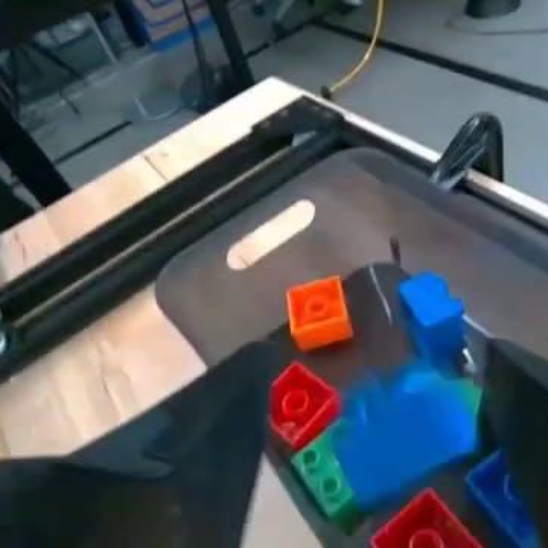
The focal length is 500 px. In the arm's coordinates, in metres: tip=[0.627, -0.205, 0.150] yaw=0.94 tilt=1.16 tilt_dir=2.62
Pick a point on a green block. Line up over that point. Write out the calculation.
Green block: pixel (326, 472)
Going straight down, the gripper lands at: (439, 534)
Gap right in the image ≈ -0.042 m
Gap up in the image ≈ 0.023 m
Image right, in the arm's axes = (cos(yaw), sin(yaw)) = (cos(0.94), sin(0.94)) = (0.590, 0.808)
Image up, in the arm's axes = (-sin(yaw), cos(yaw)) = (-0.808, 0.590)
Move = gap right * image right + gap up * image up = -0.042 * (0.590, 0.808) + 0.023 * (-0.808, 0.590) = (-0.043, -0.020) m
Target = tip + move = (0.627, -0.205) + (-0.043, -0.020) = (0.584, -0.225) m
Length of the move = sqrt((-0.043)^2 + (-0.020)^2) = 0.047 m
Lined up before moving (within 0.02 m)? 0.047 >= 0.02, so no
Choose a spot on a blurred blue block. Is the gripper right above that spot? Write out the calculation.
Blurred blue block: pixel (407, 422)
Going straight down, the gripper lands at: (439, 534)
Gap right in the image ≈ -0.006 m
Gap up in the image ≈ 0.041 m
Image right, in the arm's axes = (cos(yaw), sin(yaw)) = (cos(0.94), sin(0.94)) = (0.590, 0.808)
Image up, in the arm's axes = (-sin(yaw), cos(yaw)) = (-0.808, 0.590)
Move = gap right * image right + gap up * image up = -0.006 * (0.590, 0.808) + 0.041 * (-0.808, 0.590) = (-0.037, 0.019) m
Target = tip + move = (0.627, -0.205) + (-0.037, 0.019) = (0.590, -0.186) m
Length of the move = sqrt((-0.037)^2 + 0.019^2) = 0.042 m
Lined up (within 0.02 m)? 0.042 >= 0.02, so no
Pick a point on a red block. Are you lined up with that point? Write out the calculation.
Red block: pixel (302, 399)
Going straight down, the gripper lands at: (439, 534)
Gap right in the image ≈ -0.055 m
Gap up in the image ≈ 0.062 m
Image right, in the arm's axes = (cos(yaw), sin(yaw)) = (cos(0.94), sin(0.94)) = (0.590, 0.808)
Image up, in the arm's axes = (-sin(yaw), cos(yaw)) = (-0.808, 0.590)
Move = gap right * image right + gap up * image up = -0.055 * (0.590, 0.808) + 0.062 * (-0.808, 0.590) = (-0.083, -0.008) m
Target = tip + move = (0.627, -0.205) + (-0.083, -0.008) = (0.544, -0.213) m
Length of the move = sqrt((-0.083)^2 + (-0.008)^2) = 0.083 m
Lined up (within 0.02 m)? 0.083 >= 0.02, so no
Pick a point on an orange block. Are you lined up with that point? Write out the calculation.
Orange block: pixel (318, 311)
Going straight down, the gripper lands at: (439, 534)
Gap right in the image ≈ -0.049 m
Gap up in the image ≈ 0.116 m
Image right, in the arm's axes = (cos(yaw), sin(yaw)) = (cos(0.94), sin(0.94)) = (0.590, 0.808)
Image up, in the arm's axes = (-sin(yaw), cos(yaw)) = (-0.808, 0.590)
Move = gap right * image right + gap up * image up = -0.049 * (0.590, 0.808) + 0.116 * (-0.808, 0.590) = (-0.123, 0.029) m
Target = tip + move = (0.627, -0.205) + (-0.123, 0.029) = (0.504, -0.176) m
Length of the move = sqrt((-0.123)^2 + 0.029^2) = 0.126 m
Lined up (within 0.02 m)? 0.126 >= 0.02, so no
